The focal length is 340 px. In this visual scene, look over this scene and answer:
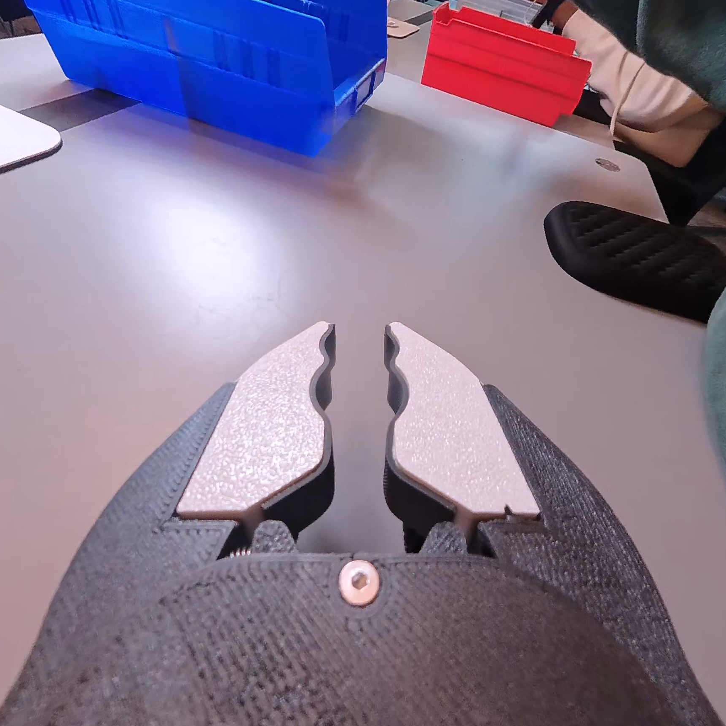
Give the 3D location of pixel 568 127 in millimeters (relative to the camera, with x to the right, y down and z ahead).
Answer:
(401, -466, 656)

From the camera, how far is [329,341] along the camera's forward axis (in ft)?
0.39

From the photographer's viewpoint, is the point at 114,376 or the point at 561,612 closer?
the point at 561,612

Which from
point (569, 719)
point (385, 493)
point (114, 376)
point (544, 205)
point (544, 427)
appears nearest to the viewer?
point (569, 719)

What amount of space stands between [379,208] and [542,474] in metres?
0.28

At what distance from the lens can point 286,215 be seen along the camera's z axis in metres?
0.27

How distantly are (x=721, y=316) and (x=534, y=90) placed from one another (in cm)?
57.5

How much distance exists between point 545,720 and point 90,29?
1.574 ft

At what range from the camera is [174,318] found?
0.628 ft

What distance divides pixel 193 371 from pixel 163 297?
58 millimetres

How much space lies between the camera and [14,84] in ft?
0.99

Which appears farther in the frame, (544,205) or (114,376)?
(544,205)

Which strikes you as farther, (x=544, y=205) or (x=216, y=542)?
(x=544, y=205)

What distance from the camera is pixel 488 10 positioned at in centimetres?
94.0

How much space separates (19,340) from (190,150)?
0.22m

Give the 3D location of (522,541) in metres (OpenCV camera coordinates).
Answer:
(0.027, 0.031, 0.061)

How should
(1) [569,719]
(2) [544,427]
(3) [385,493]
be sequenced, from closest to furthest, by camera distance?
(1) [569,719]
(3) [385,493]
(2) [544,427]

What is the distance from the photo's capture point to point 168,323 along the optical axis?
0.619ft

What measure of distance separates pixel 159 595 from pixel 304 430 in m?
0.04

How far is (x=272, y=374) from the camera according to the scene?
0.321 ft

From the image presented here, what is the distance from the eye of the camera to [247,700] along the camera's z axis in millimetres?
41

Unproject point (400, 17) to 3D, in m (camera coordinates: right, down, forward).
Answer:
(0.112, -1.093, 1.030)

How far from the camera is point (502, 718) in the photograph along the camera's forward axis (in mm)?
40
